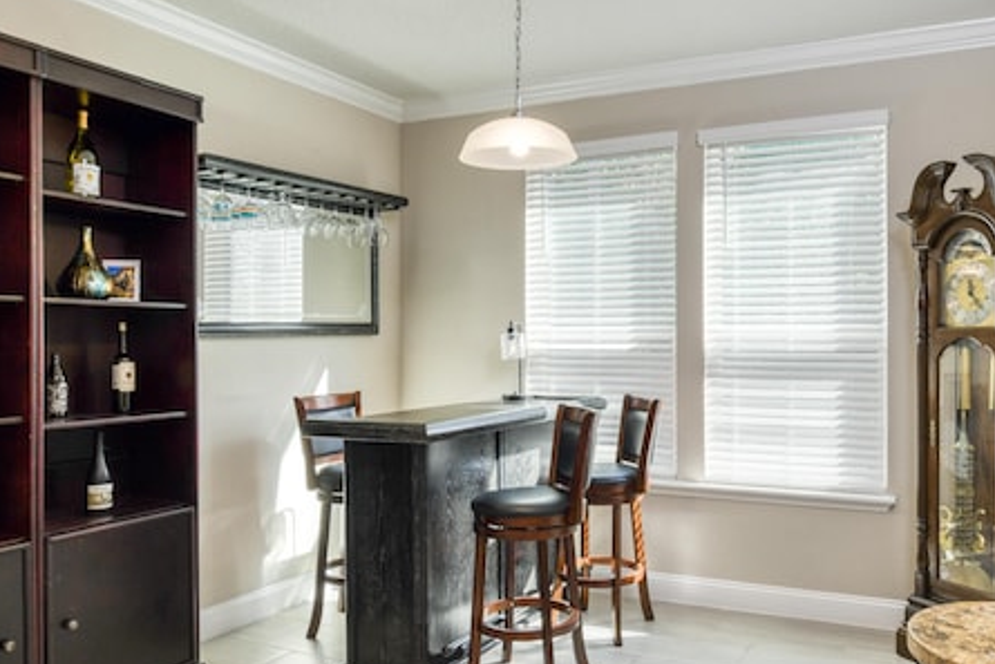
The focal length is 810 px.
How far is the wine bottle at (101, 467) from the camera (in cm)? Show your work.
Opposite edges: (100, 431), (100, 513)
True span: about 30.4 cm
Apparent span = 513 - 431 = 82 px
Depth = focal length * true span / apparent span = 810 * 30.4 / 82 = 300.3 cm
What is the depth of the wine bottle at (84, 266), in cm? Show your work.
Opposite edges: (85, 225), (85, 298)
True span: about 27.4 cm
Apparent span = 298 - 225 = 73 px
Depth = focal length * true span / apparent span = 810 * 27.4 / 73 = 304.0 cm
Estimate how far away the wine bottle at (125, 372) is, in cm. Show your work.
Opposite edges: (123, 320), (123, 413)
True span: about 36.0 cm
Apparent span = 413 - 320 = 93 px
Depth = focal length * true span / apparent span = 810 * 36.0 / 93 = 313.5 cm
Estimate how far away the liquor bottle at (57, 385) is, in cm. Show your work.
Opposite edges: (58, 353), (57, 418)
True span: about 23.7 cm
Apparent span = sqrt((58 - 57)^2 + (418 - 353)^2) = 65 px
Depth = focal length * true span / apparent span = 810 * 23.7 / 65 = 295.3 cm
